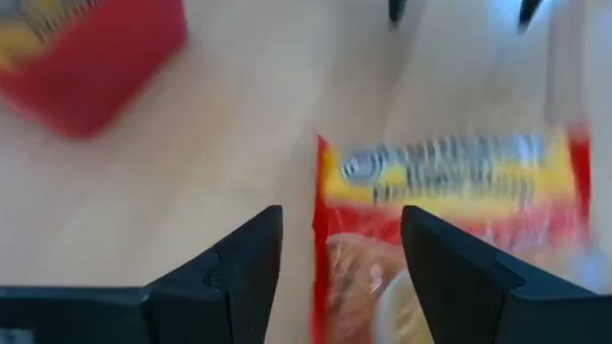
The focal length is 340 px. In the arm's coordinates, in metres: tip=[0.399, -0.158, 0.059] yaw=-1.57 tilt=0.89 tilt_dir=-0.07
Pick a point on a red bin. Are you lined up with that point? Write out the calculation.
Red bin: pixel (98, 83)
Going straight down, the gripper lands at: (319, 265)
Error right in the image: about -0.124 m
Error up in the image: about 0.092 m
Image right, in the arm's axes = (cos(yaw), sin(yaw)) = (cos(-1.57), sin(-1.57)) = (0.001, -1.000)
Image up, in the arm's axes = (-sin(yaw), cos(yaw)) = (1.000, 0.001)
Move = error right * image right + error up * image up = -0.124 * (0.001, -1.000) + 0.092 * (1.000, 0.001) = (0.092, 0.124) m
Target = tip + move = (0.399, -0.158) + (0.092, 0.124) = (0.491, -0.034) m
Length of the move = sqrt(0.092^2 + 0.124^2) = 0.154 m
Lined up (within 0.02 m)? 0.154 >= 0.02, so no
